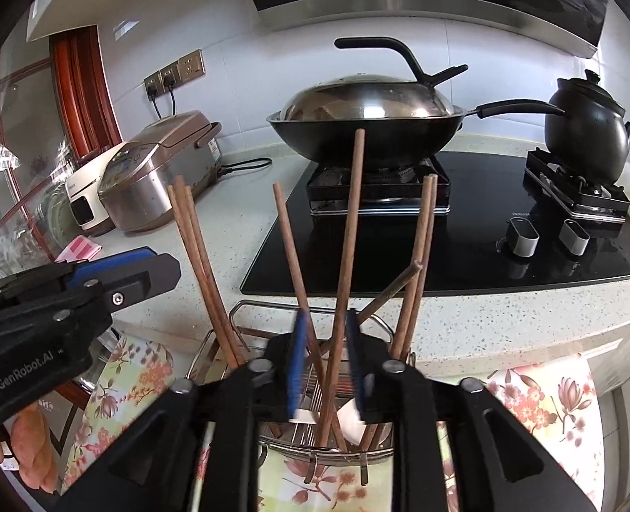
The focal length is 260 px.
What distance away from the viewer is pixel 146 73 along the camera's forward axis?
0.563 meters

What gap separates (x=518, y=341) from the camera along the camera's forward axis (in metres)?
0.173

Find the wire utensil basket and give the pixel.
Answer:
[313, 399]

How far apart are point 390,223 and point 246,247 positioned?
0.210m

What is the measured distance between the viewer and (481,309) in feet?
0.697

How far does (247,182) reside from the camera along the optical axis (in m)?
0.593

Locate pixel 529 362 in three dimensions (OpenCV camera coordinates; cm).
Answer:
(21.9, 11.1, 17.8)

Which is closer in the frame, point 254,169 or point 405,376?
point 405,376

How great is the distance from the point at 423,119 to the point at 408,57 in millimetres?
151

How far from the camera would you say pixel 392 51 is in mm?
467

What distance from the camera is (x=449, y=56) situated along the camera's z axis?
1.425 ft

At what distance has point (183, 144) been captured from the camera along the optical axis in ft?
1.556

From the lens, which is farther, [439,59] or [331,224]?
[439,59]

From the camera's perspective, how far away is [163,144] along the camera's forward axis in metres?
0.420

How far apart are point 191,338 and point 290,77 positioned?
25.52 inches

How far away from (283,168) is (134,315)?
0.477 metres

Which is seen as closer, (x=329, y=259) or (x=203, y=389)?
(x=203, y=389)

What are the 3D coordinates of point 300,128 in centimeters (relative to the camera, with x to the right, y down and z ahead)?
(-1.8, -14.9, 27.6)
